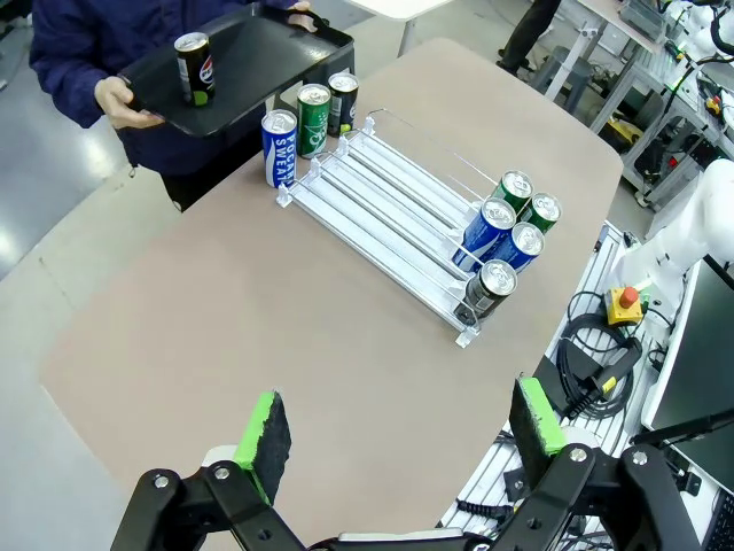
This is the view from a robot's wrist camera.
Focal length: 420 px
If you stood where the camera is, facing the same way, which way, right or left, would you turn your head to look straight at the black can located at x=192, y=46?
A. right
B. left
Answer: B
Would moving the green can located at x=314, y=96 a bit to the left, as the camera sees it, bring it sideways closer to the black can located at x=192, y=46?
A. yes
B. no
Answer: A
